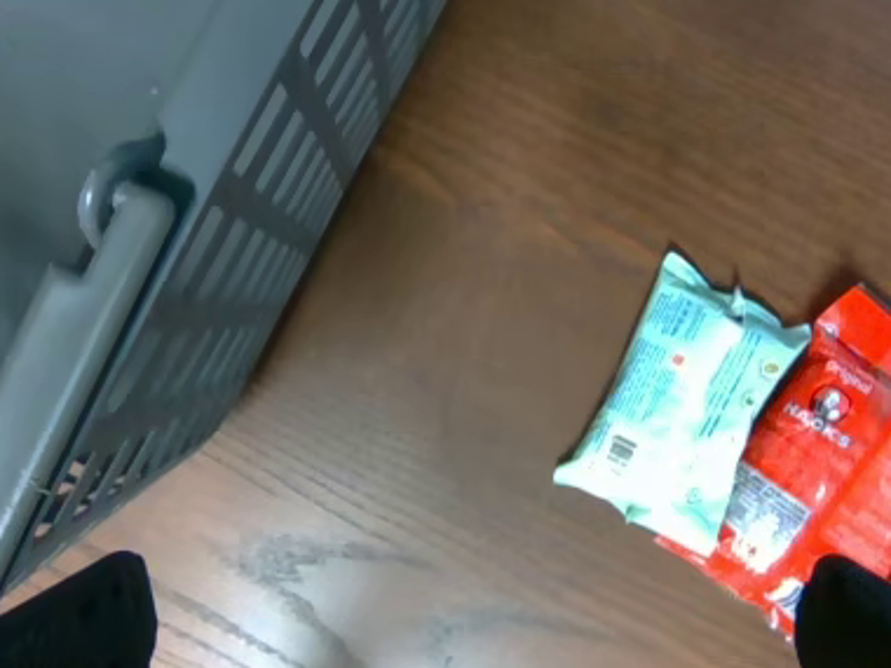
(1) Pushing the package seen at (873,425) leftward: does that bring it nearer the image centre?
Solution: yes
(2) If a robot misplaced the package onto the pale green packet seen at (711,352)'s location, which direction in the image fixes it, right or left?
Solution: right
